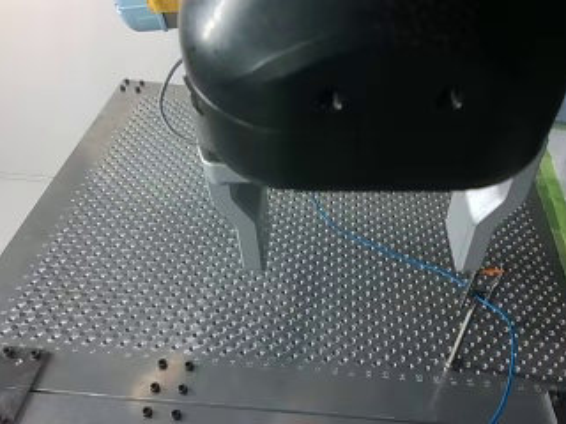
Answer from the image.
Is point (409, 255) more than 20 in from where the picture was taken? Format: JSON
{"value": true}
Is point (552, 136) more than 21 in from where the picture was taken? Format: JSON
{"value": true}
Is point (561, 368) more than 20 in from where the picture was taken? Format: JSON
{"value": true}
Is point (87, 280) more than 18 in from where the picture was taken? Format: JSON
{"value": true}
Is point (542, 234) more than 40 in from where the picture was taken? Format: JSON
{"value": false}
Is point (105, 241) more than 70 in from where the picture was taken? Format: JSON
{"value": false}
